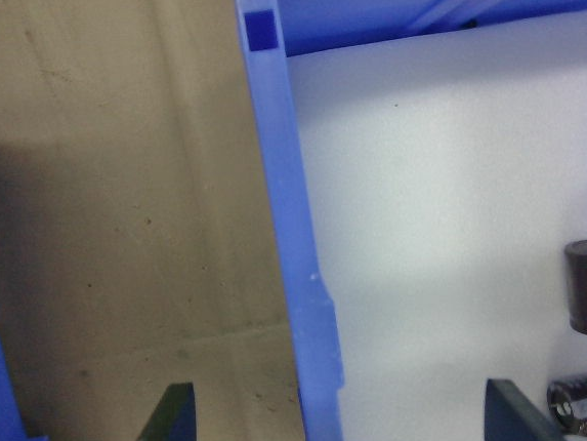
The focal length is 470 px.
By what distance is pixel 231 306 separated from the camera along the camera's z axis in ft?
0.906

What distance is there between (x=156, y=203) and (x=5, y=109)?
9.0cm

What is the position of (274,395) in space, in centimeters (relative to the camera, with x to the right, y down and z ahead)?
(-1.2, 10.6, 28.8)

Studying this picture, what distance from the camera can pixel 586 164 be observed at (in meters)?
0.269

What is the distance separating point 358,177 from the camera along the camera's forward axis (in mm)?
259

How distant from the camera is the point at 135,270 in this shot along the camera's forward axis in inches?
10.58

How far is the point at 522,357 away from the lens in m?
0.279

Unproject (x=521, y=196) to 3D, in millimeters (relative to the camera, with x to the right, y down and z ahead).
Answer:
(131, -14, 269)

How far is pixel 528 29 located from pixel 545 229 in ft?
0.369

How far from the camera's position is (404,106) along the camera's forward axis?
0.844ft

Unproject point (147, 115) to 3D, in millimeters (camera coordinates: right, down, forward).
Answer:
(-78, -56, 255)

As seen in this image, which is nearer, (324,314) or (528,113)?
(324,314)

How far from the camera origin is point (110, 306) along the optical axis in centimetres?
27.1

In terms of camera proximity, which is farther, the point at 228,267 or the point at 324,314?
the point at 228,267

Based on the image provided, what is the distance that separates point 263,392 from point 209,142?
0.152m

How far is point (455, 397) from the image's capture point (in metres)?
0.280

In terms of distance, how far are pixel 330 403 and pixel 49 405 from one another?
0.689 feet

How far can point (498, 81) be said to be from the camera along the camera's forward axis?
259 millimetres

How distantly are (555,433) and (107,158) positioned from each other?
0.234 m

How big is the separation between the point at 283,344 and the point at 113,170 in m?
0.138
